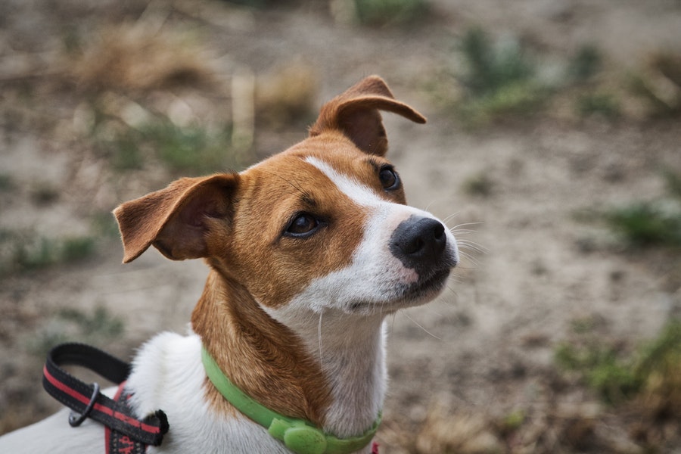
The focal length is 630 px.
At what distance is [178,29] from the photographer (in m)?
8.28

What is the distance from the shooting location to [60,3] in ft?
28.7

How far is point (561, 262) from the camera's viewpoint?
4.85 m

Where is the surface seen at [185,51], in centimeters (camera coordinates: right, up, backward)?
(-183, 208, -749)

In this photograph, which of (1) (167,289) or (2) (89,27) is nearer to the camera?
(1) (167,289)

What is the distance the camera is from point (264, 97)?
6887 millimetres

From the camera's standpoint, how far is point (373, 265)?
7.43 feet

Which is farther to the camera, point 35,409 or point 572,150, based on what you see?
point 572,150

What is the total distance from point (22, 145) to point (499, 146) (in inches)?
184

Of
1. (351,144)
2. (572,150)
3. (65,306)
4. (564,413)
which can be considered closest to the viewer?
(351,144)

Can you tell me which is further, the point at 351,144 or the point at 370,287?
the point at 351,144

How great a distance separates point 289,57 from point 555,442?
595cm

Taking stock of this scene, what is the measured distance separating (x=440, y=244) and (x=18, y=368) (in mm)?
3008

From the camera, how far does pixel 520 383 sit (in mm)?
3920

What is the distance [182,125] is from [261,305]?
4550 mm

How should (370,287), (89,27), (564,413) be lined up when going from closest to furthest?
(370,287) → (564,413) → (89,27)

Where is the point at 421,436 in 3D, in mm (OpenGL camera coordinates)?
(442, -1152, -3477)

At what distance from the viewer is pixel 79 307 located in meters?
4.50

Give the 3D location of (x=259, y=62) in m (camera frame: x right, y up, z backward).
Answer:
(-1.01, 2.07, -7.97)

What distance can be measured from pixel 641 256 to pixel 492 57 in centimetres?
298

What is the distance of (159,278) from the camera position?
4.89m

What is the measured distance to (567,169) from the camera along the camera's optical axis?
5.86m

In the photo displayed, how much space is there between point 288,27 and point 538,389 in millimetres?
6428
